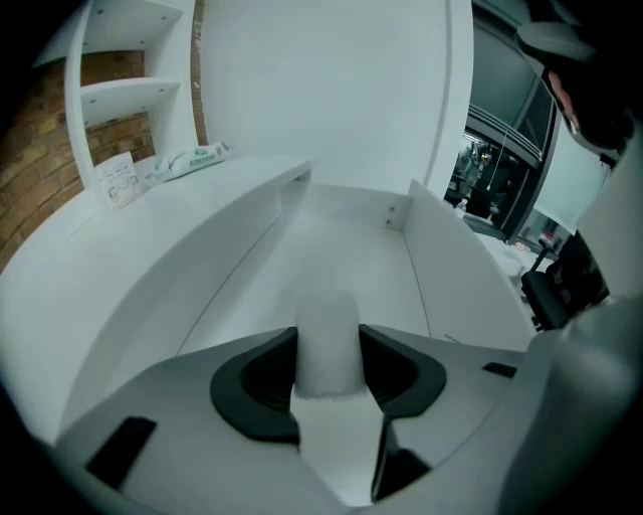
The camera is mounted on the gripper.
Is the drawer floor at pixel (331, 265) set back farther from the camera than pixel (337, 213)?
nope
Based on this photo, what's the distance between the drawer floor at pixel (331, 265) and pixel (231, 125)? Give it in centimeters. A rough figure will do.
76
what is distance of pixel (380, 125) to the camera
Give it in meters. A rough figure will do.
0.42
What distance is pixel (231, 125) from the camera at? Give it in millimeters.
478
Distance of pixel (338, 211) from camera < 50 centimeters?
yep
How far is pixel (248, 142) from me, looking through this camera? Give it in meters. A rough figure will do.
0.53
